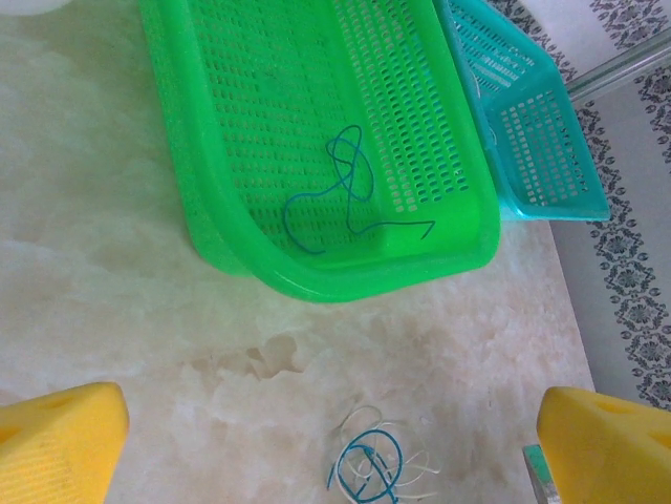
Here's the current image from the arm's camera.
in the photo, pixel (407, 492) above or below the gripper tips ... below
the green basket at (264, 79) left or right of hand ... left
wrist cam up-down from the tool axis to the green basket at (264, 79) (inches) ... up 2.1
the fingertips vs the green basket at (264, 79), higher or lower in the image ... lower
